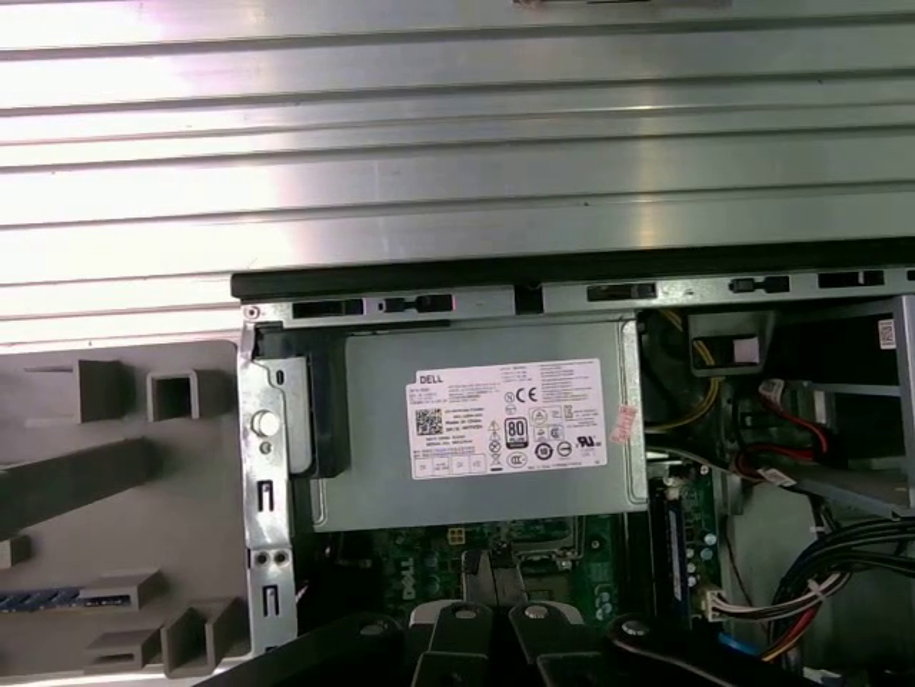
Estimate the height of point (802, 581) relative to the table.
63mm
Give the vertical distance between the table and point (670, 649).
283mm
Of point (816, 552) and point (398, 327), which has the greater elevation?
Point (398, 327)
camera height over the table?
379mm
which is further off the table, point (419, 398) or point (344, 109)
Point (419, 398)
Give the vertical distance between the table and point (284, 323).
166mm
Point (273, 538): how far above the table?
168mm
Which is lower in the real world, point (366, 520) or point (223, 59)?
Point (223, 59)
